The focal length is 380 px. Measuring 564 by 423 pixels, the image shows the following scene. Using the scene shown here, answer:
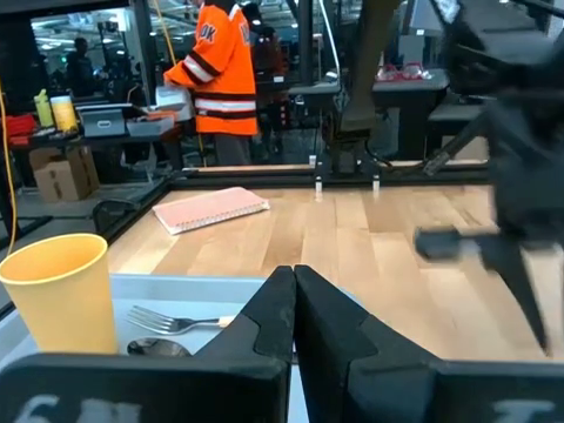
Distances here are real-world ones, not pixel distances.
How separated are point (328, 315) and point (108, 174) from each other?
369.8 centimetres

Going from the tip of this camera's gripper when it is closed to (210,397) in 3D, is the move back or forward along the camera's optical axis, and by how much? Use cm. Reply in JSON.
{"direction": "back", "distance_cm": 7.5}

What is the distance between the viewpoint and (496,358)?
33.7 centimetres

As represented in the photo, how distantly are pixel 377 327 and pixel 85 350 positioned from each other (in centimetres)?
30.2

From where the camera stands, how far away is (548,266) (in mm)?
479

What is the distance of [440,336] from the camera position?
366 millimetres

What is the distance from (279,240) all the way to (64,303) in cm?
33.9

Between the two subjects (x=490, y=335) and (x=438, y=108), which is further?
(x=438, y=108)

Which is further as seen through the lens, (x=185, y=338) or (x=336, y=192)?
(x=336, y=192)

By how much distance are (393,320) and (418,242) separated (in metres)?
0.090

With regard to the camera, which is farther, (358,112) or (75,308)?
(358,112)

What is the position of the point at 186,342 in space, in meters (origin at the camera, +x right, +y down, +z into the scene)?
(-0.093, 0.127, 0.362)

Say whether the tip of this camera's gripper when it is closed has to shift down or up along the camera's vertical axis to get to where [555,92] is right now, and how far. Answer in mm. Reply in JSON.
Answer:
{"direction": "up", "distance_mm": 109}

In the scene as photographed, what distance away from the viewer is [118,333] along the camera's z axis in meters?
0.375

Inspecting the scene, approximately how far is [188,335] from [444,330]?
0.249 metres

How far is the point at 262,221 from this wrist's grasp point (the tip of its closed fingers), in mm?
534

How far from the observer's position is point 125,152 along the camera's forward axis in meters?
3.184

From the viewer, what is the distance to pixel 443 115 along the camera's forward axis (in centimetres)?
113.5

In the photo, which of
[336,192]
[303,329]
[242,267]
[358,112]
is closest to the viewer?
[303,329]

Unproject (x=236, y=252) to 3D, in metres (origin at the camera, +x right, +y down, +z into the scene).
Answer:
(-0.065, 0.058, 0.538)

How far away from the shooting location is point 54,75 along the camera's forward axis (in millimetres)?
3342

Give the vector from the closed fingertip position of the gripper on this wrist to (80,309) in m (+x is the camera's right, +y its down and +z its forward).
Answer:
(-0.158, 0.056, 0.172)

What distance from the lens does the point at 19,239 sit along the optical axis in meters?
2.500

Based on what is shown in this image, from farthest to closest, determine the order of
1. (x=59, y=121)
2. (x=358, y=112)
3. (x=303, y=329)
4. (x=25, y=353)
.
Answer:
(x=59, y=121) > (x=358, y=112) > (x=25, y=353) > (x=303, y=329)

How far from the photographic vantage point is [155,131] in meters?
1.970

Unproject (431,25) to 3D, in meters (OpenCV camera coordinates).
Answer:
(0.426, -0.533, 1.117)

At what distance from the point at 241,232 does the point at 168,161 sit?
8.801 feet
